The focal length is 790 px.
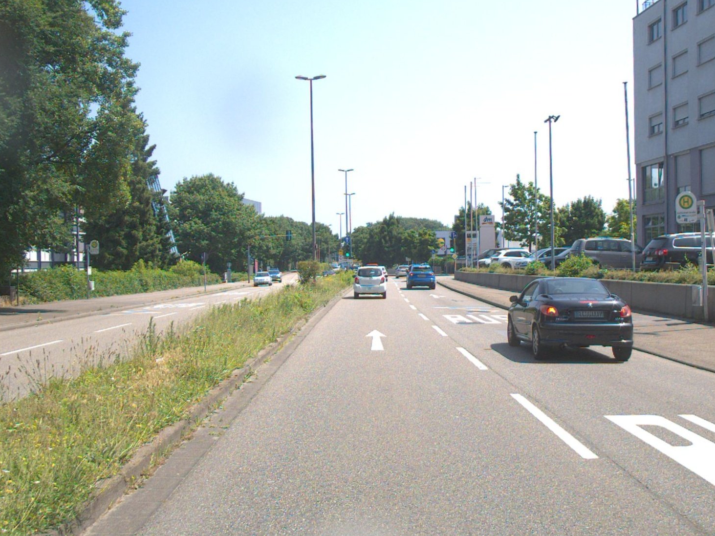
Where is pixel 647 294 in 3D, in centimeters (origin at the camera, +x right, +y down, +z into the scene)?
(883, 78, 2372)

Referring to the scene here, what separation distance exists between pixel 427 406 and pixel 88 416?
3.69 meters

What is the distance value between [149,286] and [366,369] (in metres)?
48.2

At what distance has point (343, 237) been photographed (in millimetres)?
74803

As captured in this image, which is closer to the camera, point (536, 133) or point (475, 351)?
point (475, 351)

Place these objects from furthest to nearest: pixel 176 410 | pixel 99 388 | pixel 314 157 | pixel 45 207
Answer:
pixel 314 157, pixel 45 207, pixel 99 388, pixel 176 410

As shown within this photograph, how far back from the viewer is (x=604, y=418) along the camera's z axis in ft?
26.7

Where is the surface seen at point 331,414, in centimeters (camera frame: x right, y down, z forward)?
(-28, 148, 840)

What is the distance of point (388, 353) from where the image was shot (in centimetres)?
1450

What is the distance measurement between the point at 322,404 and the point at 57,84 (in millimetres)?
25061

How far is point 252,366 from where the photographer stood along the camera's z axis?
11.5 meters

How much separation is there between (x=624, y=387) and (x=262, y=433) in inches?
204

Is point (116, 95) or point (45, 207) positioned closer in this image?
point (45, 207)

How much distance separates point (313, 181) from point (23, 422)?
32.5 m

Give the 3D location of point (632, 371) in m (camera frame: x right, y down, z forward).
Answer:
(4.16, 1.49, 11.83)

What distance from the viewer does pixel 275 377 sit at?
35.9 feet

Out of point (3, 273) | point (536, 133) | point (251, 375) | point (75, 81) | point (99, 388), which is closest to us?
point (99, 388)

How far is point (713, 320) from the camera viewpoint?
1924 centimetres

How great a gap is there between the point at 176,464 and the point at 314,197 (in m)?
32.6

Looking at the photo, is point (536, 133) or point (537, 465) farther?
point (536, 133)

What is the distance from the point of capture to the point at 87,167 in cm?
3207

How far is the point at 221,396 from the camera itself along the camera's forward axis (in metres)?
8.96

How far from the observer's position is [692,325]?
18.4 meters
